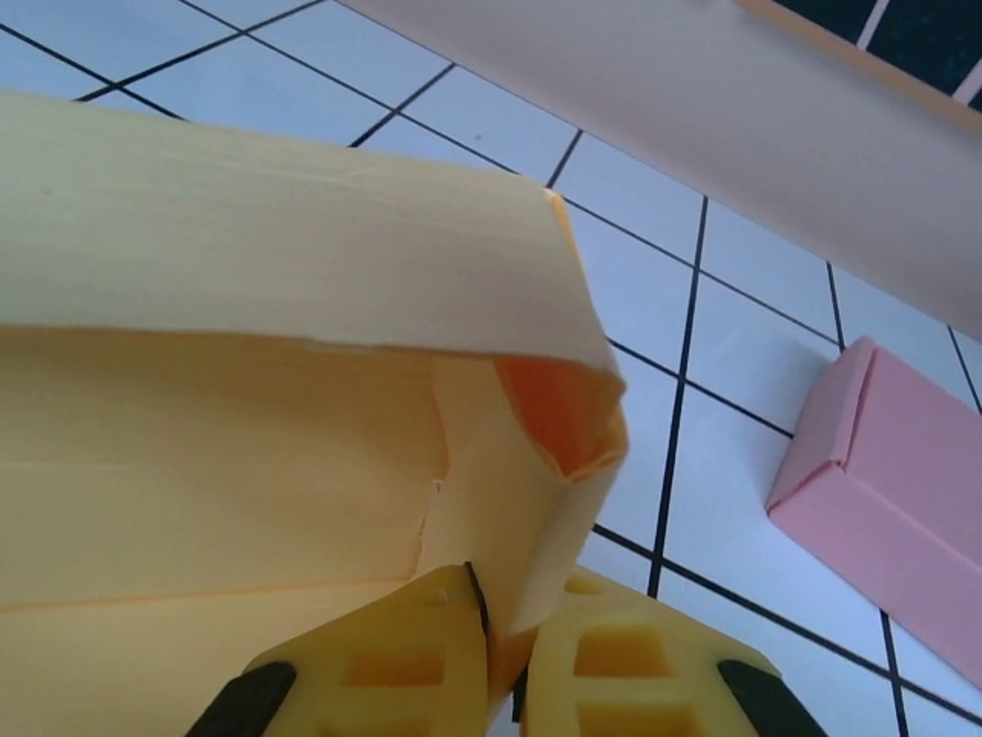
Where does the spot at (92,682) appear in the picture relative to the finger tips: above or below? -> below
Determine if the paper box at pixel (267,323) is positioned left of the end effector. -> yes
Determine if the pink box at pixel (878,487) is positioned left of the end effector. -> no
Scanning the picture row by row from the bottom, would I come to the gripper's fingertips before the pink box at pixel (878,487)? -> yes
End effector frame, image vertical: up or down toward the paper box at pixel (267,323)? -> up
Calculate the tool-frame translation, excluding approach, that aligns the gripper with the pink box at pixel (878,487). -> right 14.0 cm, down 6.4 cm
